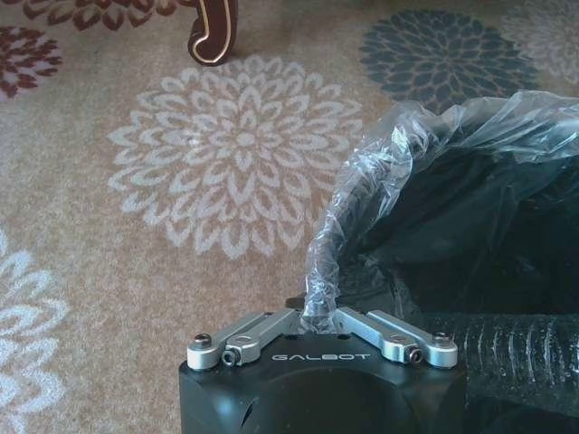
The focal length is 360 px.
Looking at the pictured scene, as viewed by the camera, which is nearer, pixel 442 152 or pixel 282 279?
pixel 442 152

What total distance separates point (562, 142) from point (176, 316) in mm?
435

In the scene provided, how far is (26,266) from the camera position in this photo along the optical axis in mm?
482

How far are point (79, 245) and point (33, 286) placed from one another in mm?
75

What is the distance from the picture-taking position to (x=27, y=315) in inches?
17.77

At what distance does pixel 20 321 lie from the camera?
0.45 meters

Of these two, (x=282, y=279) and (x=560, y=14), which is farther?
(x=560, y=14)

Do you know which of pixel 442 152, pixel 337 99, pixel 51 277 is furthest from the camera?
pixel 337 99

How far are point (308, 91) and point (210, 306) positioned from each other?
0.44m

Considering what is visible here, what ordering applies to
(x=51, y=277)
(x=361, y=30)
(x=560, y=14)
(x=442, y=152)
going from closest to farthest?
(x=442, y=152) < (x=51, y=277) < (x=361, y=30) < (x=560, y=14)

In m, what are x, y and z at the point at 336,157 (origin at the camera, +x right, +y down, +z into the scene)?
(0.078, -0.109, 0.607)

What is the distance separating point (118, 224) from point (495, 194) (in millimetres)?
487

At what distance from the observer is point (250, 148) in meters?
0.60

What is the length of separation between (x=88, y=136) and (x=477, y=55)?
79.4 centimetres

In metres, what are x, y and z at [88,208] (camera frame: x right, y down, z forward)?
(-0.304, -0.020, 0.531)

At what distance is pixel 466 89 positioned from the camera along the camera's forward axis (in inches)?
27.94

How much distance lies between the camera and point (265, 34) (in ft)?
2.48

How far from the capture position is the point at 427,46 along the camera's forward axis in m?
0.77

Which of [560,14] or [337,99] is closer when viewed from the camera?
[337,99]

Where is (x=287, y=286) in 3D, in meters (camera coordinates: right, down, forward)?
(-0.005, 0.089, 0.492)

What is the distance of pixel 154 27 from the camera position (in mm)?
745

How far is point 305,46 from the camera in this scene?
745mm

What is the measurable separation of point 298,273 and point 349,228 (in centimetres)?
34.2
